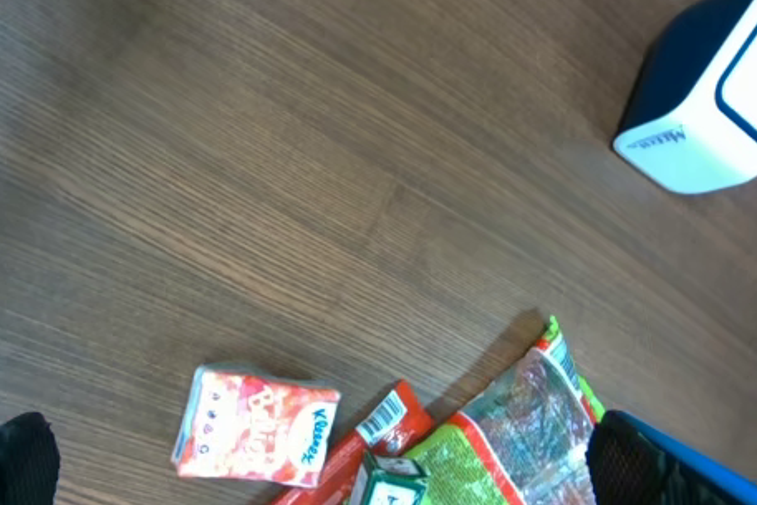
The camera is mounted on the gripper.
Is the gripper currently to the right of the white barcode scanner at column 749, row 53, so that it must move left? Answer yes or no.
No
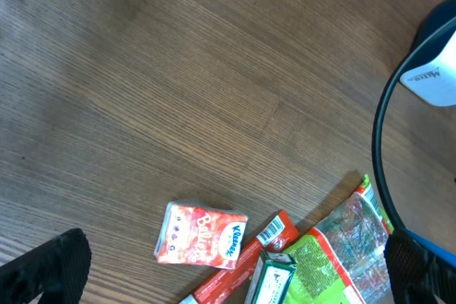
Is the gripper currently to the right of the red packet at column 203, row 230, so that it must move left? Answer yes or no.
Yes
